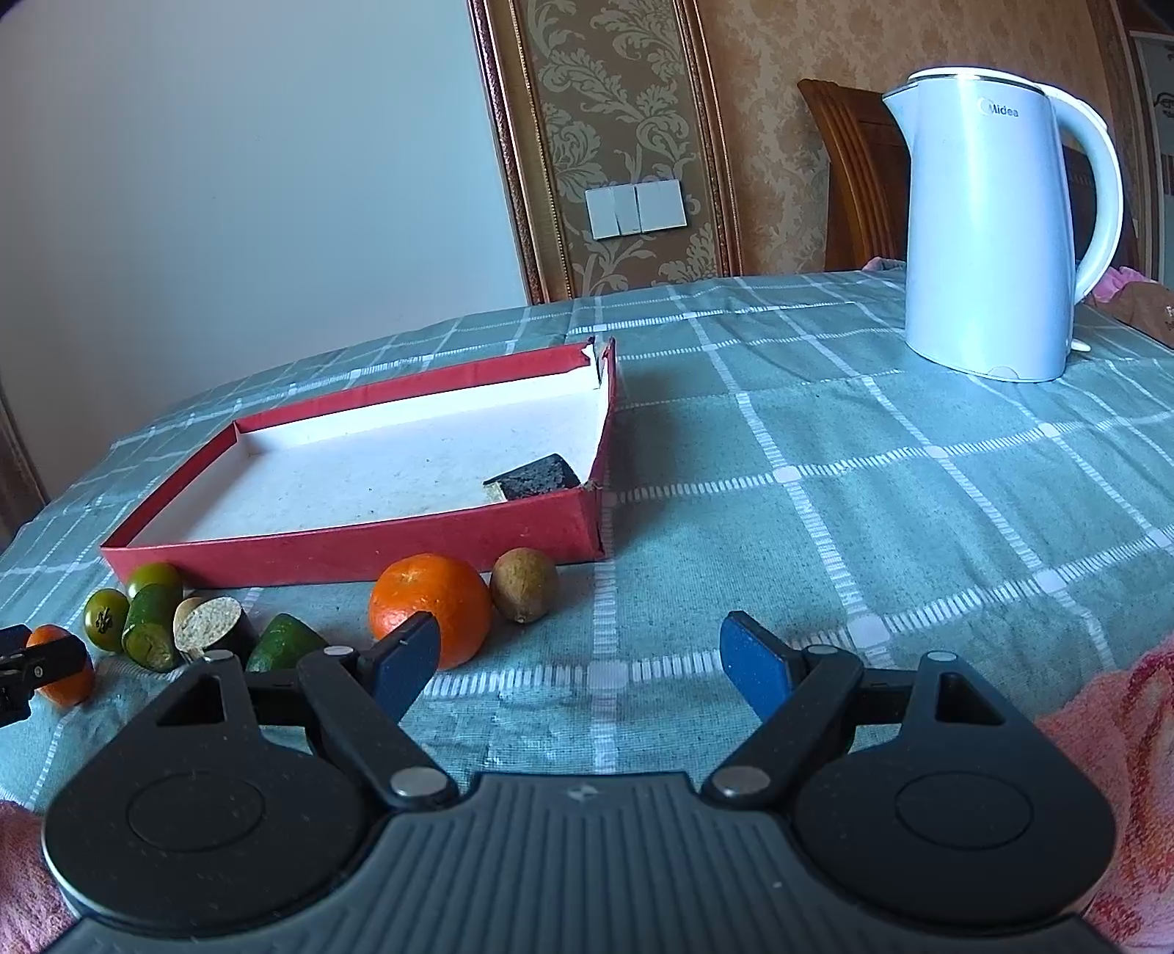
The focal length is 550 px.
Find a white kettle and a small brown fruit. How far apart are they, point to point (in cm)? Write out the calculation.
White kettle: at (996, 282), depth ≈ 28.1 cm
Small brown fruit: at (523, 581), depth ≈ 19.1 cm
Difference across the image ≈ 35.6 cm
Depth difference = 28.1 - 19.1 = 9.0 cm
Total distance = √(difference across the image² + depth difference²) = √(35.6² + 9.0²) = 36.7 cm
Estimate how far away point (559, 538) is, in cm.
21.5
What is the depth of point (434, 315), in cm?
90.7
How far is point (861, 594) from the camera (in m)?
0.178
